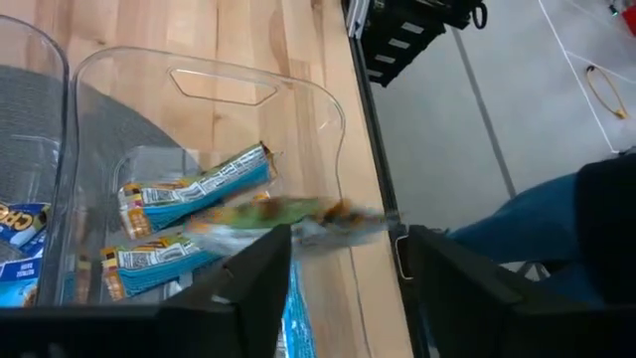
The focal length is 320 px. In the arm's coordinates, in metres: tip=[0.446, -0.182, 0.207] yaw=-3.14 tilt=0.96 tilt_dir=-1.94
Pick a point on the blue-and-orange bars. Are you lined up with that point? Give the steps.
Blue-and-orange bars: at (194, 187)
Where the gripper would land if it went straight down: (229, 310)
Gap right in the image ≈ -0.046 m
Gap up in the image ≈ 0.086 m
Image right, in the arm's axes = (cos(yaw), sin(yaw)) = (cos(-3.14), sin(-3.14)) = (-1.000, -0.002)
Image up, in the arm's axes = (-sin(yaw), cos(yaw)) = (0.002, -1.000)
Move = gap right × image right + gap up × image up = -0.046 × (-1.000, -0.002) + 0.086 × (0.002, -1.000) = (0.046, -0.086) m
New position = tip + move = (0.446, -0.182) + (0.046, -0.086) = (0.492, -0.268) m
Distance to move = √(0.046² + (-0.086)²) = 0.098 m
Lined up (within 0.02 m)? 0.098 ≥ 0.02, so no
